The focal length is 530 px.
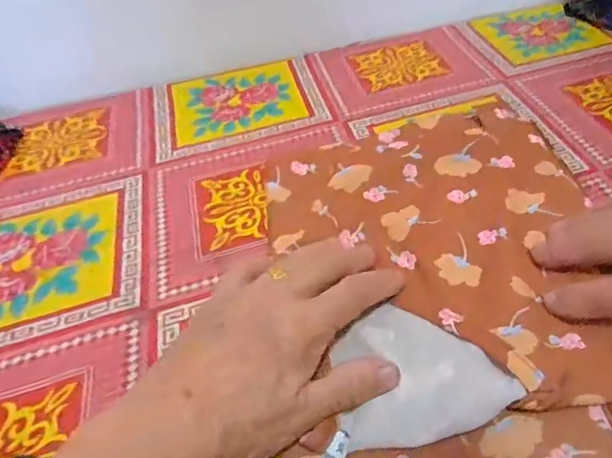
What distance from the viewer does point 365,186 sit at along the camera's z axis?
37.2cm

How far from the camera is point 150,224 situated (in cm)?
41.1

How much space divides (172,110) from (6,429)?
291mm

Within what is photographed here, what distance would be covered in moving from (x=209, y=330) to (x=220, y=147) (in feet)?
0.752

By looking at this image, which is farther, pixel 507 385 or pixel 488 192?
pixel 488 192

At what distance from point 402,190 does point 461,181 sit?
41mm

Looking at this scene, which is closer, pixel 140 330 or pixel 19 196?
pixel 140 330

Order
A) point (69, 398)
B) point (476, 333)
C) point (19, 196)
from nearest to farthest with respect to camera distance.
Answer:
point (476, 333) < point (69, 398) < point (19, 196)

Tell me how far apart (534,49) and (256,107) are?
27.8 cm

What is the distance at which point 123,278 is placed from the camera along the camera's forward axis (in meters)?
0.379

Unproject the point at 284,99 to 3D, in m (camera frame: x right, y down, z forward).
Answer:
(-0.016, -0.122, 0.504)

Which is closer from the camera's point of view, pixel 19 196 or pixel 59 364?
pixel 59 364

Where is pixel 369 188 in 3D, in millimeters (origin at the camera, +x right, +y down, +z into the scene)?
(47, -29, 372)

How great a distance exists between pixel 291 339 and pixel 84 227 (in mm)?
224

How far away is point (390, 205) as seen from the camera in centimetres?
35.9

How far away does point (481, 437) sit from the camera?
24.9 centimetres

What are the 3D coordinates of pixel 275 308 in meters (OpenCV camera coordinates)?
(-0.013, 0.039, 0.279)

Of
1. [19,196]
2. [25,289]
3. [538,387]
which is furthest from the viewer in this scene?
[19,196]

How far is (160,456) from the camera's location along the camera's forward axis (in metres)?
0.234

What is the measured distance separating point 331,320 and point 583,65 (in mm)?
361

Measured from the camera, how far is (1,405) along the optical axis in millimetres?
329

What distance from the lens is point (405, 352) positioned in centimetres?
28.8

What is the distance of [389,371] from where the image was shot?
0.868 feet
